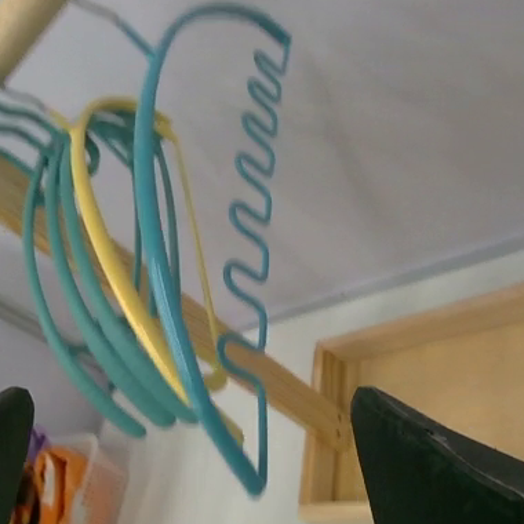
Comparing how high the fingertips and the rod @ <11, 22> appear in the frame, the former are lower.
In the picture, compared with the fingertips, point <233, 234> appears higher.
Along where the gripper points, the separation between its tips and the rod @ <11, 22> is 9 inches.
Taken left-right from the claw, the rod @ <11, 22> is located 4 inches left.
